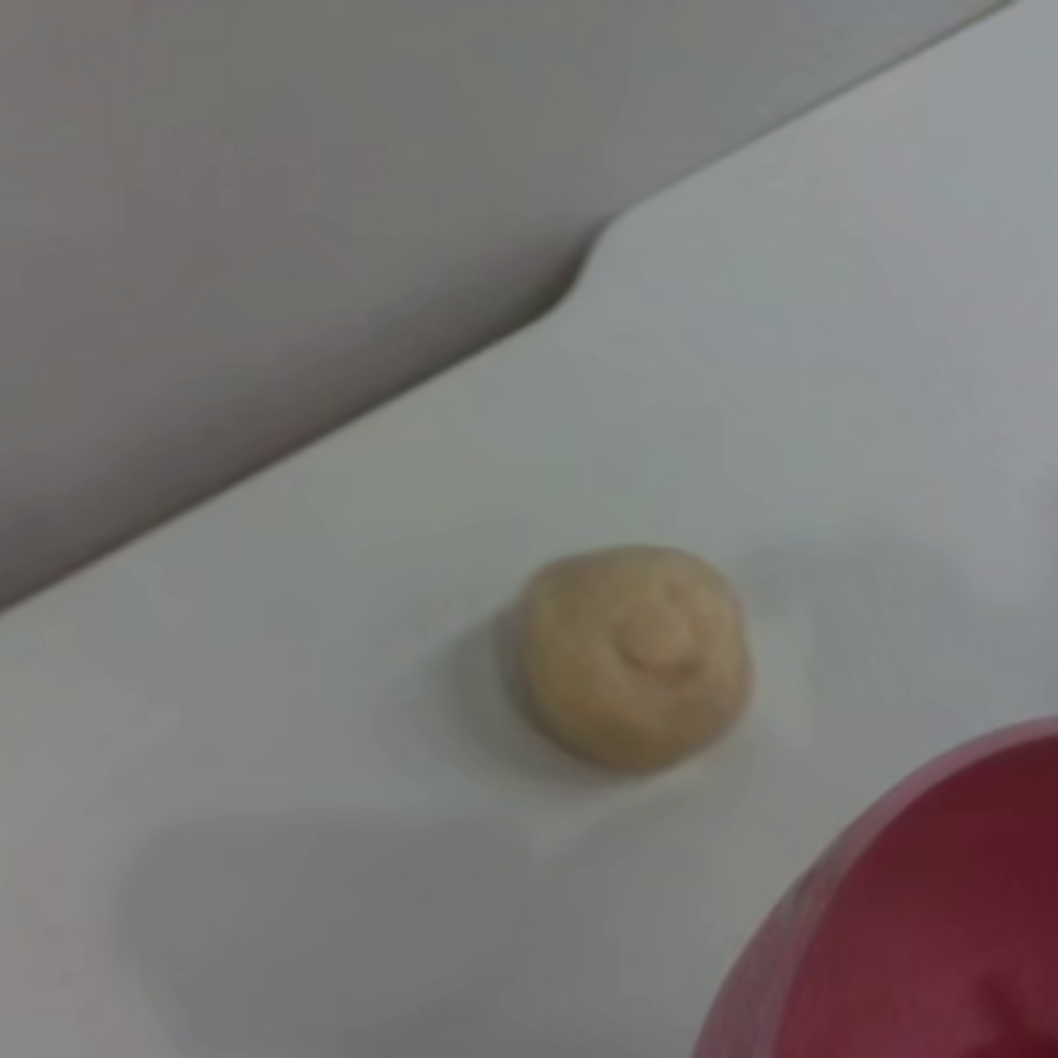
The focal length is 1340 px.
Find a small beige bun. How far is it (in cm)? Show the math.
Position in the image: (635, 653)
Edge pixels: (520, 682), (745, 637)
Span in pixels = √((745 - 520)² + (682 - 637)²) = 229 px
Physical span ≈ 5.6 cm
Depth = focal length · physical span / span in pixels = 1340 · 5.6 / 229 = 32.8 cm
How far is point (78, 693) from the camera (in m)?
0.37
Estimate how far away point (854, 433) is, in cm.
40.9
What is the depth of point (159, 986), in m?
0.32
